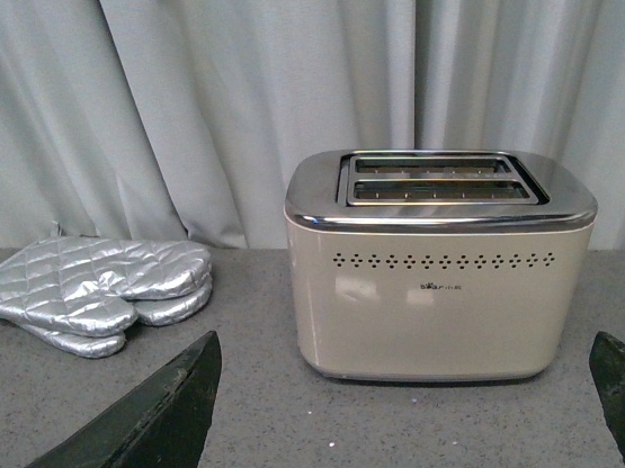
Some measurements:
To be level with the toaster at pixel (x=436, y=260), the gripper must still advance 0.207 metres.
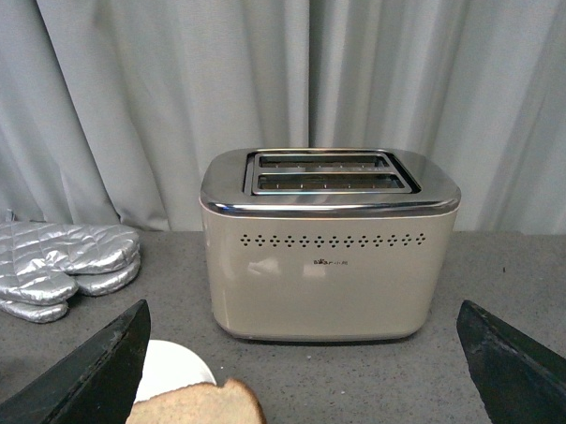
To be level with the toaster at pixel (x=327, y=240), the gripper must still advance 0.206 metres.
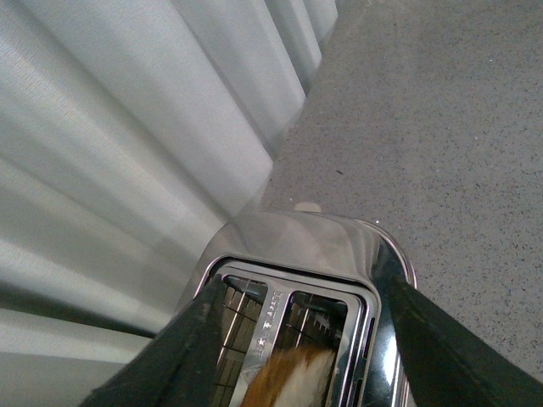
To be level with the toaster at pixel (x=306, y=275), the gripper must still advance 0.087 metres.
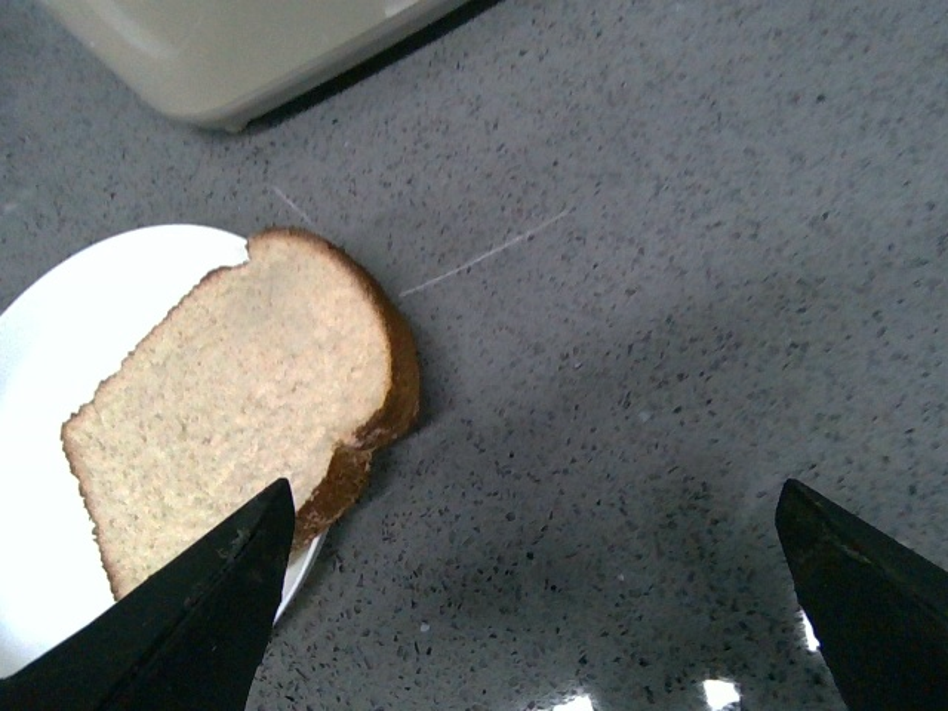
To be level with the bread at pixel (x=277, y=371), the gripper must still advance 0.084 metres.
